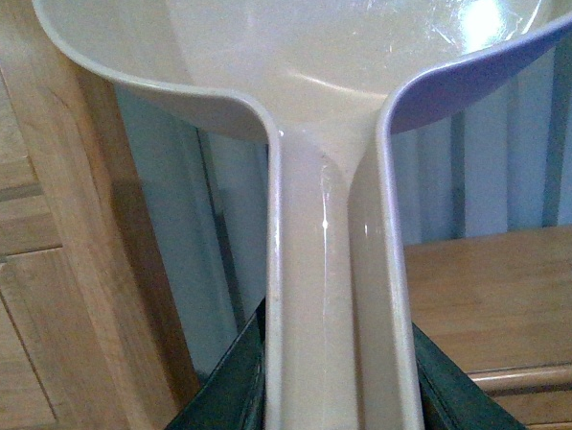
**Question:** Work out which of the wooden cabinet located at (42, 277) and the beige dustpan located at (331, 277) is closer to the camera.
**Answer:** The closer one is the beige dustpan.

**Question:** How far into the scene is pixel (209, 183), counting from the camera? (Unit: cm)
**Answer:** Roughly 82.6 centimeters from the viewpoint.

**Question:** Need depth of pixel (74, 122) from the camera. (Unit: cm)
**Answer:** Somewhere near 29.8 centimeters.

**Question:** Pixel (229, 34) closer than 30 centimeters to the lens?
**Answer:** yep

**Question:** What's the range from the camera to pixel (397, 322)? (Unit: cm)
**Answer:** 6.9 centimeters from the camera.

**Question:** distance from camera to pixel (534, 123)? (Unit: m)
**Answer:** Maybe 0.735 meters.

